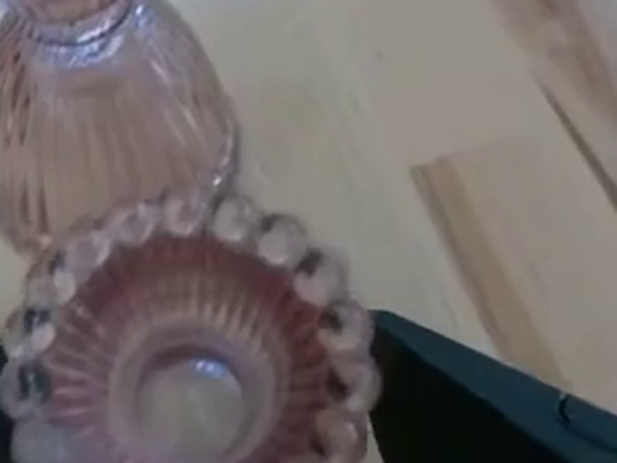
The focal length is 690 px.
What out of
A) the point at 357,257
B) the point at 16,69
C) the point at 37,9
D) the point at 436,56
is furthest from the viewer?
the point at 436,56

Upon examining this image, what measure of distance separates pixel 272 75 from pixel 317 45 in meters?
0.016

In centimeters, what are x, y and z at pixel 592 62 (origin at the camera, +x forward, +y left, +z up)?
(20.6, -7.4, 4.5)

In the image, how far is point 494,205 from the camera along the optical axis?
184mm

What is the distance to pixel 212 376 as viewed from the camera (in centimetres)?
9.2

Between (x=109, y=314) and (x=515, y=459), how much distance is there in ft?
0.160

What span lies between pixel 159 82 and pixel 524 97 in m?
0.101

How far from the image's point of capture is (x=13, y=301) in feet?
0.512

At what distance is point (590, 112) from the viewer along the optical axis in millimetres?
199

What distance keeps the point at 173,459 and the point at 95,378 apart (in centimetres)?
1.4

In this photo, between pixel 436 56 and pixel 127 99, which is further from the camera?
pixel 436 56

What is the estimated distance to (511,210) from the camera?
0.184 meters

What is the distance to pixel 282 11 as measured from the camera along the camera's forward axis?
7.89 inches

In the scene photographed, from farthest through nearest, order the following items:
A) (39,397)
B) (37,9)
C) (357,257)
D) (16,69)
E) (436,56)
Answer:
(436,56), (357,257), (16,69), (37,9), (39,397)

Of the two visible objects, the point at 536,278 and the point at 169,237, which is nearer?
the point at 169,237

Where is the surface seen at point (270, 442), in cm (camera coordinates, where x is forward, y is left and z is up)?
(8.7, 0.5, -2.6)

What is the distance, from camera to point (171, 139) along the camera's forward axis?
0.522ft

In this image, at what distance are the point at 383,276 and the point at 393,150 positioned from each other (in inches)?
1.37

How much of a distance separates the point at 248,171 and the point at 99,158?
0.042 meters

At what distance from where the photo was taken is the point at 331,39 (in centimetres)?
19.9

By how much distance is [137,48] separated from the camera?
0.137 metres

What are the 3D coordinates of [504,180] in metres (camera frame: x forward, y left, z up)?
(0.187, -0.047, 0.013)

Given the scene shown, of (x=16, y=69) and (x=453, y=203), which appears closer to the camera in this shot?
(x=16, y=69)
